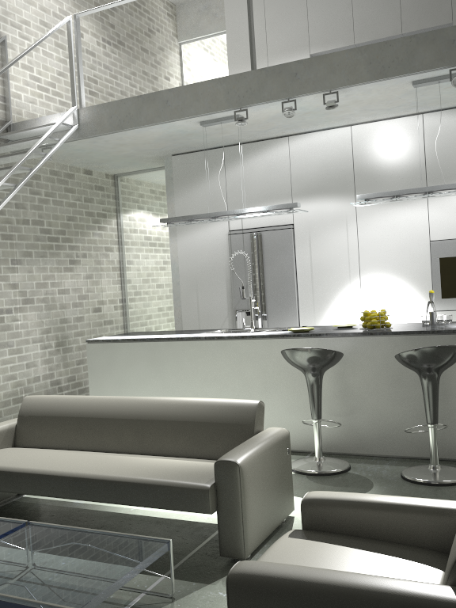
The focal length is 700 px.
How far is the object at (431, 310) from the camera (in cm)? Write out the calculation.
Opposite edges: (429, 290), (433, 325)
Actual size ≈ 28.9 cm
Size in pixels = √((433 - 429)² + (325 - 290)²) = 35 px
Depth = focal length · actual size / size in pixels = 700 · 28.9 / 35 = 578.0 cm
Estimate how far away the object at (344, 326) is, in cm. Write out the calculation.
Opposite edges: (335, 327), (356, 326)
Actual size ≈ 18.2 cm
Size in pixels = √((356 - 335)² + (327 - 326)²) = 21 px
Depth = focal length · actual size / size in pixels = 700 · 18.2 / 21 = 606.7 cm
